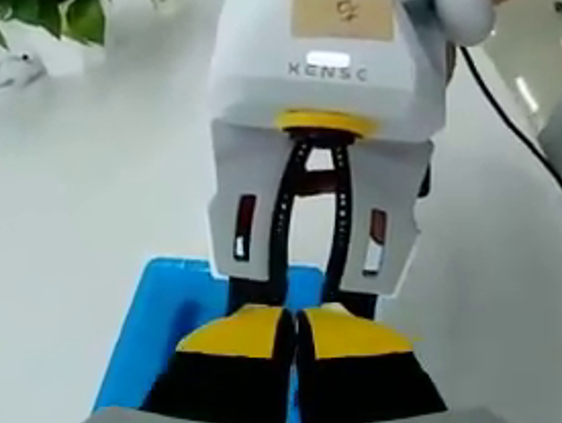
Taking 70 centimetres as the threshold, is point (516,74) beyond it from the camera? yes
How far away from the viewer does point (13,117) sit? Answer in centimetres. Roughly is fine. 56 centimetres, roughly.
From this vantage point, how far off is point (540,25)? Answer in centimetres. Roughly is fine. 183 centimetres or so.
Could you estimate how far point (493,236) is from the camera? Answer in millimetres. Estimated at 313 millimetres.
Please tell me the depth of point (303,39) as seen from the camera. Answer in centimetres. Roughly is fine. 10 centimetres from the camera.
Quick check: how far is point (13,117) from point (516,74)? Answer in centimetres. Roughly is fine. approx 183 centimetres
